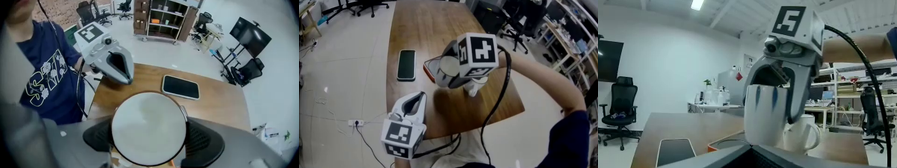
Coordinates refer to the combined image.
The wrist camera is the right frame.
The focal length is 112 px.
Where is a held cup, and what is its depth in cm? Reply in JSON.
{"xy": [768, 115], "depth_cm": 15.4}
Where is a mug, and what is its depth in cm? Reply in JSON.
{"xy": [804, 134], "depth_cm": 22.2}
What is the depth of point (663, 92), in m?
2.138
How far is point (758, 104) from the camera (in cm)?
15.8
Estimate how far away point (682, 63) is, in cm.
240.5
